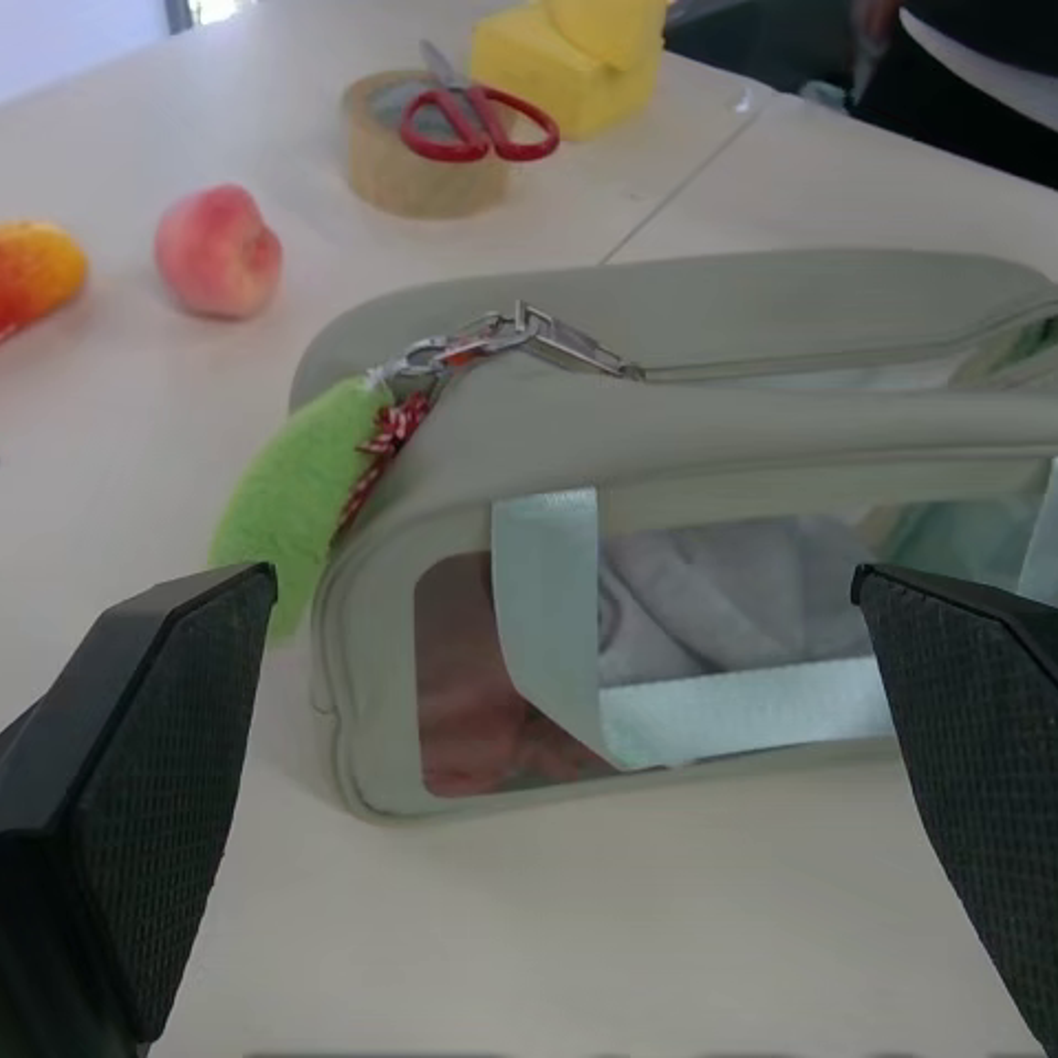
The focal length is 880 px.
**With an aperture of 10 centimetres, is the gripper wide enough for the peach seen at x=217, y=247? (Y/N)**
Y

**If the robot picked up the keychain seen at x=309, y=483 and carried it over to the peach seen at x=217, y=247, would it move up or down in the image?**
Up

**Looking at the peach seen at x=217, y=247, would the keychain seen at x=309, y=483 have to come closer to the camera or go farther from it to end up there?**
Farther

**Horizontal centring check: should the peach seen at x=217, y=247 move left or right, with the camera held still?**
Right

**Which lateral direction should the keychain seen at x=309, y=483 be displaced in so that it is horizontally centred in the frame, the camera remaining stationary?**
Right

